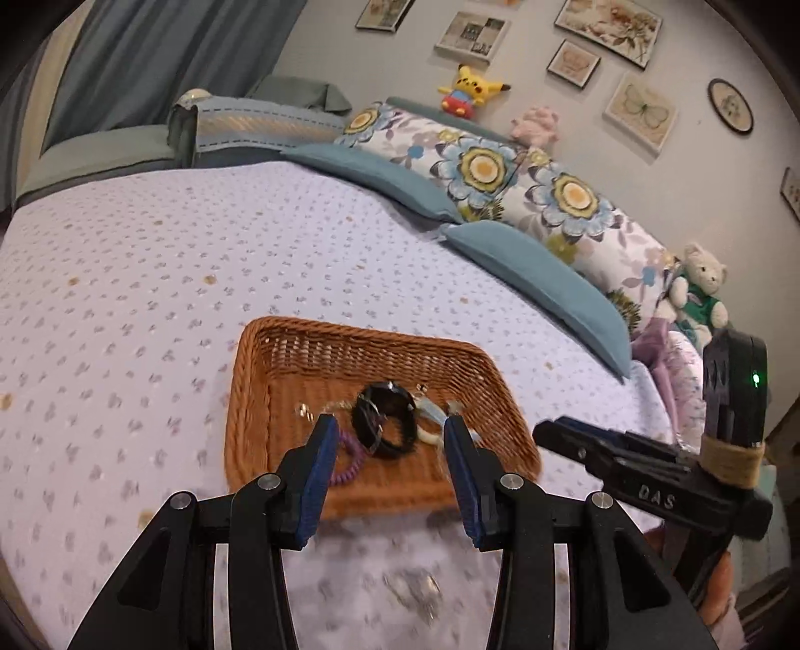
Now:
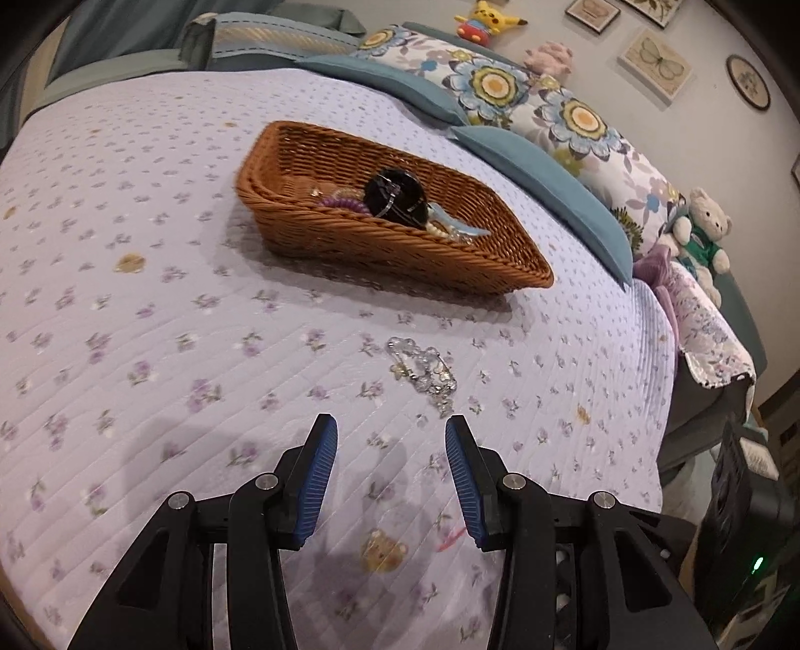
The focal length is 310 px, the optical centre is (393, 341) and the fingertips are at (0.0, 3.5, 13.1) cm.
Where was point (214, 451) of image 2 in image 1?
out of view
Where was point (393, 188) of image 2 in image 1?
[380, 419]
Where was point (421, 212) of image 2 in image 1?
[410, 426]
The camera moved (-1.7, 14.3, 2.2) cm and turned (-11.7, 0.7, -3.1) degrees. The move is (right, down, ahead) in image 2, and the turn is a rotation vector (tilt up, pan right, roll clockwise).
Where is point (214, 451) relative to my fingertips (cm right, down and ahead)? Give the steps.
Match in image 1: out of view, so can't triangulate
Depth by eye ≈ 11.8 cm
Right of the camera ≈ -8.2 cm
Down from the camera ≈ 5.0 cm
From the fingertips = (right, down, depth) − fingertips = (-8.2, 5.0, 11.8) − (0.0, 3.5, 13.1) = (-8.2, 1.5, -1.3) cm
Between the fingers? no
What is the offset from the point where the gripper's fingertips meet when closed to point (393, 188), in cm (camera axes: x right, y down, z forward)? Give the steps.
Match in image 1: (380, 419)
Lens distortion: too large to triangulate
Depth by eye ≈ 24.4 cm
Right of the camera ≈ 0.0 cm
Down from the camera ≈ -13.2 cm
From the fingertips = (right, down, depth) − fingertips = (0.0, -13.2, 24.4) − (0.0, 3.5, 13.1) = (0.0, -16.7, 11.3) cm
Between the fingers? no
